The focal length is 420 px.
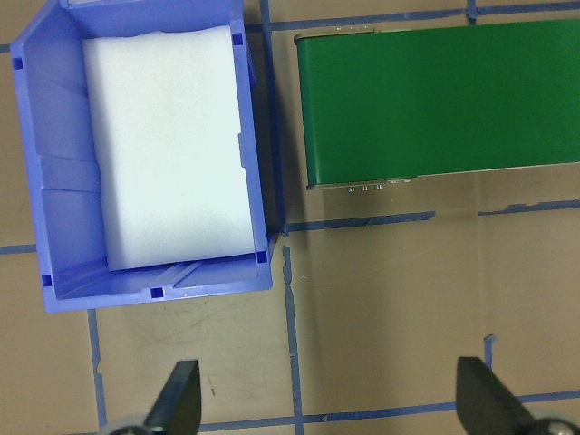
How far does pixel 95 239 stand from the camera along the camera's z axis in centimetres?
44.8

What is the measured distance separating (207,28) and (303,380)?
0.43 metres

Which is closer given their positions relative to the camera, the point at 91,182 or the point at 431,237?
the point at 91,182

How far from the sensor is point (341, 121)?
0.43 meters

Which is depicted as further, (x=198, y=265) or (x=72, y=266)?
(x=198, y=265)

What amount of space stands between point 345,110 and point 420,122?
7.7 centimetres

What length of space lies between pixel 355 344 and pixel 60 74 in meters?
0.44

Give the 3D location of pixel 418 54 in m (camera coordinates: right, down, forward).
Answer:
(0.126, -0.166, 0.425)

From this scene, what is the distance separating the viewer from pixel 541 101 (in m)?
0.43

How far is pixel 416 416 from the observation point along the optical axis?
518 mm

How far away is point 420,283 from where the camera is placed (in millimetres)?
509

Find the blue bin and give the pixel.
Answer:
(35, 180)

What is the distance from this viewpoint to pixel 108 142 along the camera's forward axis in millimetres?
462

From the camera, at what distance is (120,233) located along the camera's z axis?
1.529 feet

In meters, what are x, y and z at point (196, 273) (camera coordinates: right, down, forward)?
(-0.100, 0.057, 0.431)

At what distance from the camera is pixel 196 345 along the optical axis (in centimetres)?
51.3

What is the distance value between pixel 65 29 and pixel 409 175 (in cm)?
38.2

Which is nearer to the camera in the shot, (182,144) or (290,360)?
(182,144)
